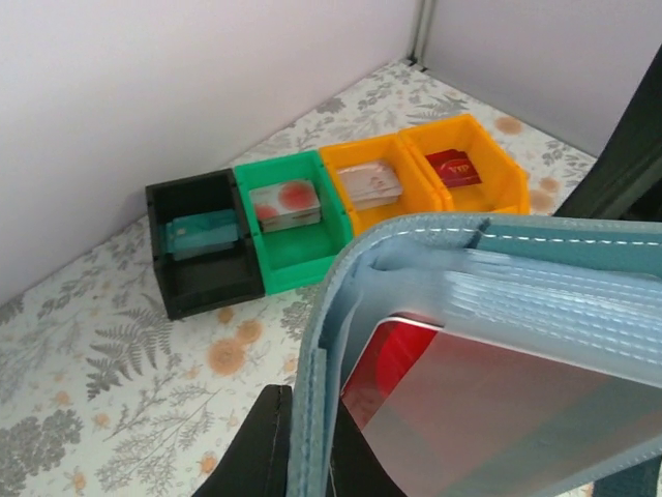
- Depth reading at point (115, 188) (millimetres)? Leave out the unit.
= 586
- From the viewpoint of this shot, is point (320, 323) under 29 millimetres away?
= no
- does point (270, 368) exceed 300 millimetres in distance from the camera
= yes
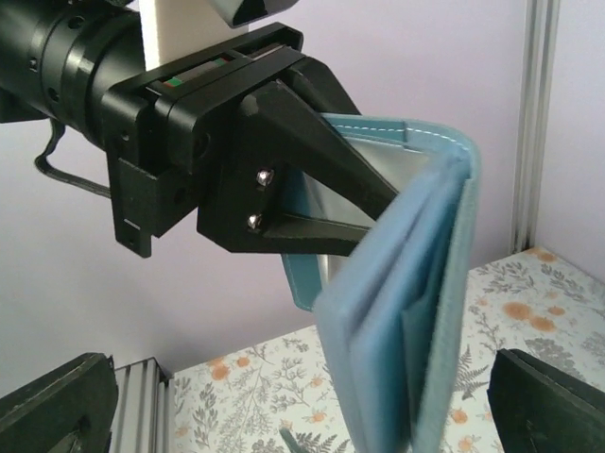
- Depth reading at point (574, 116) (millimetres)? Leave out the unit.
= 617
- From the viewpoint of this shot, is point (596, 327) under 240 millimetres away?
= no
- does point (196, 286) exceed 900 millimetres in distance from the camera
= no
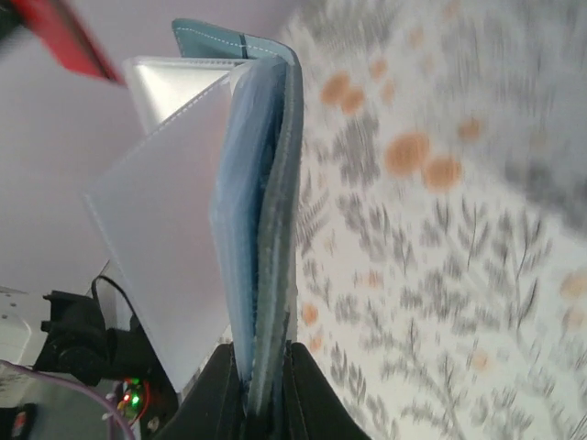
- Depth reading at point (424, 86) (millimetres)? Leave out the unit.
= 359
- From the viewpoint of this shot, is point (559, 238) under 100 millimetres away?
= no
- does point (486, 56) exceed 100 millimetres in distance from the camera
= yes
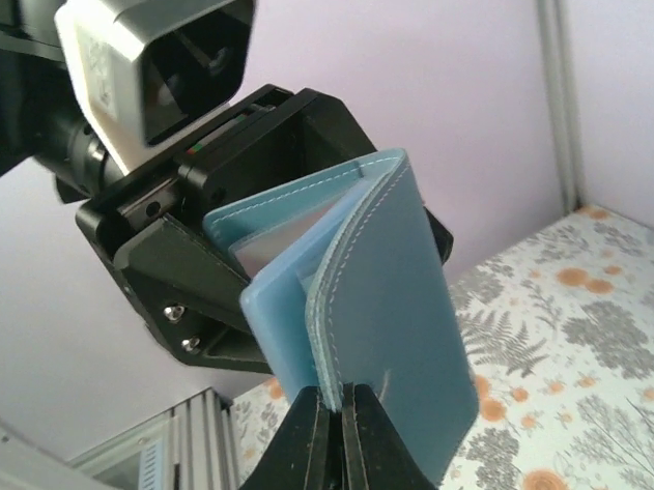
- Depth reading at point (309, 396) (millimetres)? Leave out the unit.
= 84
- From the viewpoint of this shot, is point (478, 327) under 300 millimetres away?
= no
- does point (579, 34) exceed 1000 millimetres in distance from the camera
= no
